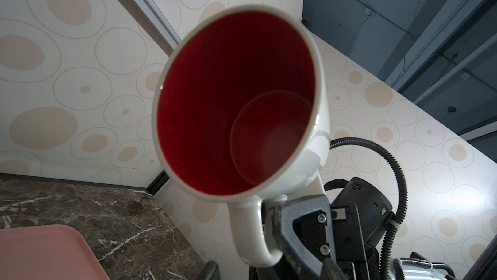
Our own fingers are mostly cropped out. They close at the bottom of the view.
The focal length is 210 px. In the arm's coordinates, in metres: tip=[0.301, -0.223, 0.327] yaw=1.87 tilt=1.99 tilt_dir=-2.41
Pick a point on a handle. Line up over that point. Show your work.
Handle: pixel (259, 255)
Going straight down, the gripper lands: below the picture
Gap right in the picture ~ -0.006 m
Gap up in the picture ~ 0.003 m
Picture right, in the arm's axes = (cos(yaw), sin(yaw)) = (cos(1.87), sin(1.87)) = (-0.295, 0.956)
Picture up, in the arm's axes = (-sin(yaw), cos(yaw)) = (-0.956, -0.295)
Move = gap right * picture right + gap up * picture up = -0.006 * (-0.295, 0.956) + 0.003 * (-0.956, -0.295) = (-0.001, -0.007) m
Target = tip + move = (0.301, -0.223) + (-0.001, -0.007) = (0.300, -0.230) m
Distance to move = sqrt((-0.001)**2 + (-0.007)**2) = 0.007 m
Lined up before moving (within 0.02 m)? 0.007 < 0.02, so yes
